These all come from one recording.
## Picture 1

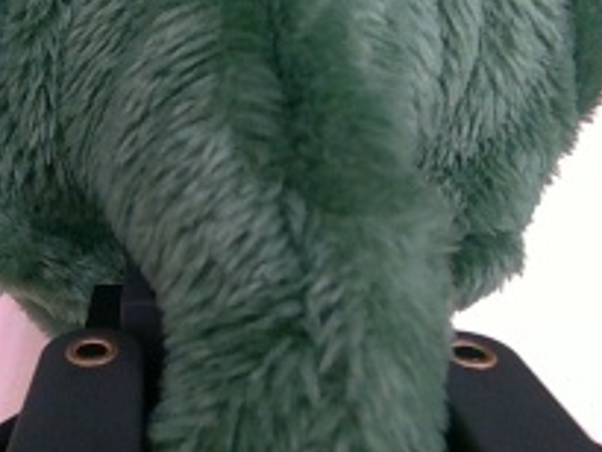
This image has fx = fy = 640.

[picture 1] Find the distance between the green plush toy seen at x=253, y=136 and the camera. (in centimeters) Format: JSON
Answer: {"answer_cm": 7.1}
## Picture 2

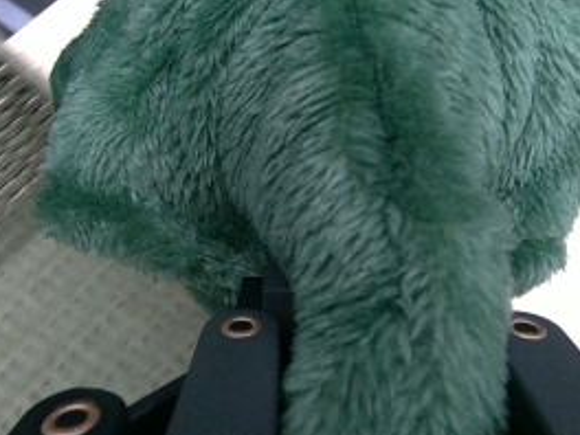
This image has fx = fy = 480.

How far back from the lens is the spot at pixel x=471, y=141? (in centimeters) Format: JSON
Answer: {"answer_cm": 7.5}
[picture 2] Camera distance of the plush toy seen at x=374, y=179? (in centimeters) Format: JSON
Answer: {"answer_cm": 7.2}
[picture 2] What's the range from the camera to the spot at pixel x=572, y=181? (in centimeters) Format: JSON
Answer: {"answer_cm": 9.2}
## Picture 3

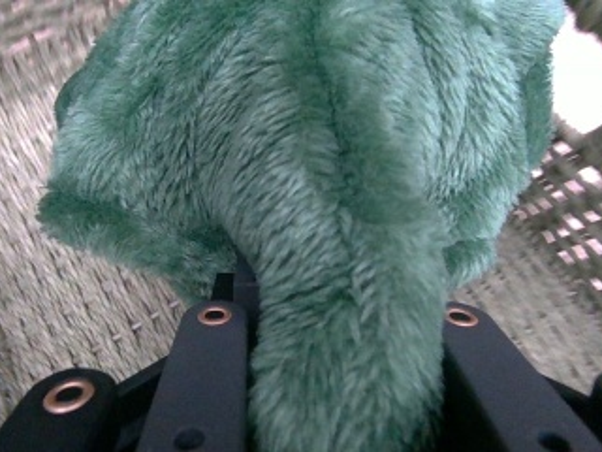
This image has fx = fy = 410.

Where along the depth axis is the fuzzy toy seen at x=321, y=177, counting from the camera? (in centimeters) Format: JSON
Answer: {"answer_cm": 7.3}
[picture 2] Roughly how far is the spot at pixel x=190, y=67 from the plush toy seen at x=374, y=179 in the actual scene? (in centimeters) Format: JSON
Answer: {"answer_cm": 4.1}
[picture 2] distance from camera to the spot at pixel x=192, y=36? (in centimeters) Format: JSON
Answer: {"answer_cm": 8.8}
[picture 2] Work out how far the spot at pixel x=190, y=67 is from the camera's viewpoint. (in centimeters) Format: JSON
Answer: {"answer_cm": 8.8}
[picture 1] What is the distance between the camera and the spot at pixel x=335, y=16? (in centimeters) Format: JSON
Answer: {"answer_cm": 7.5}
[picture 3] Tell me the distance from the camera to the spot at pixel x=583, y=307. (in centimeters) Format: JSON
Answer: {"answer_cm": 20.3}
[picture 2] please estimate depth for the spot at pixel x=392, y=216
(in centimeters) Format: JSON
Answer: {"answer_cm": 7.0}
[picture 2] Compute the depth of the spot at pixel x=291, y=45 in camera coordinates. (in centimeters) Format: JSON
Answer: {"answer_cm": 8.1}
